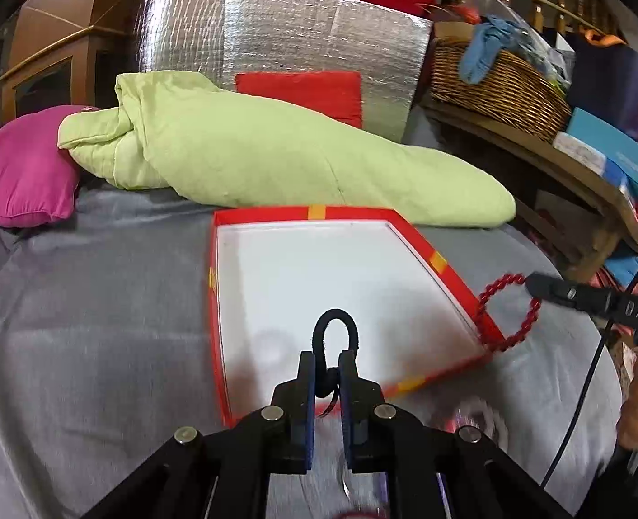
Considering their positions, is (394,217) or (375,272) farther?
(394,217)

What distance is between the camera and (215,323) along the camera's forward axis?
21.8 cm

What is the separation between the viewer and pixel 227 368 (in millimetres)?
203

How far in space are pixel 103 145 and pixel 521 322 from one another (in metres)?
0.67

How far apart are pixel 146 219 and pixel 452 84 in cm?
84.8

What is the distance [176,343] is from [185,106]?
0.33 metres

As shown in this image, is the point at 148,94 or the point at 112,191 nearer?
the point at 148,94

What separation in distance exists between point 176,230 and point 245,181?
0.396ft

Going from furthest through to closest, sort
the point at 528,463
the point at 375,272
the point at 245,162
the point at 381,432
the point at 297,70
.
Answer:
the point at 297,70 → the point at 245,162 → the point at 375,272 → the point at 528,463 → the point at 381,432

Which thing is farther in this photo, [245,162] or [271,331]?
[245,162]

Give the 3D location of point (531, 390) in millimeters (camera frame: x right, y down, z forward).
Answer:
(234, 136, 212)

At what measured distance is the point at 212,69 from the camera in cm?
71.5

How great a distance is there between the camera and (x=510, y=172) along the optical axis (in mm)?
838

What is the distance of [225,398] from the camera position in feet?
0.56

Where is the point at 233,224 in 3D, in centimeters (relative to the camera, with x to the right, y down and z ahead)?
(-11.4, -4.9, 35.6)

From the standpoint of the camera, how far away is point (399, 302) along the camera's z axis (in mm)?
290

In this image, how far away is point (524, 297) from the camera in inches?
13.88

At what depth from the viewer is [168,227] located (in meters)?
0.36

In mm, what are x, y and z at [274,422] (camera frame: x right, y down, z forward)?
(-13, 45, 68)

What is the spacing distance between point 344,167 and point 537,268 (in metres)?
0.44

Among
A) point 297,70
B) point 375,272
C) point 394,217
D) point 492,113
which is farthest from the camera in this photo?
point 297,70

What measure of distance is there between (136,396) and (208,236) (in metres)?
0.23

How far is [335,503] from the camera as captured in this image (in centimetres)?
13.0
